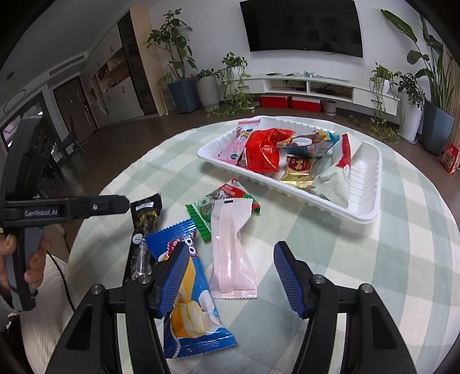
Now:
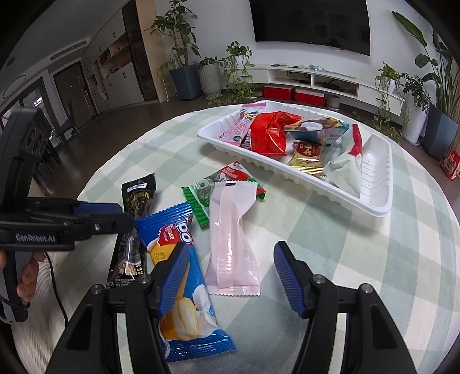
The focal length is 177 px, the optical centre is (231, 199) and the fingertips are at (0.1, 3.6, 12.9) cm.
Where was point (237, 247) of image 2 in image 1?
[235, 257]
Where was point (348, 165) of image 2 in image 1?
[336, 177]
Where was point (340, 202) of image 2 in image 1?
[330, 211]
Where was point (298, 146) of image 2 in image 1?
[290, 161]
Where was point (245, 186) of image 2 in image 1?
[242, 203]
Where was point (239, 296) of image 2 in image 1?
[239, 299]
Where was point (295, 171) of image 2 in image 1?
[286, 186]
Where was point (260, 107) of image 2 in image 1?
[254, 124]
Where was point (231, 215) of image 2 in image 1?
[230, 228]
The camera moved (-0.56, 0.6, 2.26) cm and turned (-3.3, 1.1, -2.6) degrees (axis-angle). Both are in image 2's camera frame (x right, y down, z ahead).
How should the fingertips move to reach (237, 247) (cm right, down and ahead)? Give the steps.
Same point in image 1: (235, 257)
Lens distortion: small
Without the rotation = (235, 257) rotated by (3.3, -1.1, 2.6) degrees = (229, 246)
Parallax in x = 229 − 237 = -8 px, too small to triangulate
Depth ≈ 13.5 cm
Right of the camera = (x − centre x) × depth ÷ focal length = (237 − 231) × 13.5 ÷ 177 = 0.5 cm
Down from the camera = (y − centre y) × depth ÷ focal length = (247 − 199) × 13.5 ÷ 177 = 3.7 cm
Offset = (right, down, depth) − fingertips = (0.5, 3.7, 13.5) − (0.1, 3.6, 12.9) = (0.4, 0.1, 0.6) cm
Between the fingers? maybe
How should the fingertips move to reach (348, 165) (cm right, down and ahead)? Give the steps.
Same point in image 1: (336, 177)
Lens distortion: too large to triangulate
Depth ≈ 15.4 cm
Right of the camera ≈ 12.5 cm
Down from the camera ≈ -3.6 cm
Offset = (right, down, depth) − fingertips = (12.5, -3.6, 15.4) − (0.1, 3.6, 12.9) = (12.4, -7.2, 2.5) cm
Between the fingers? no
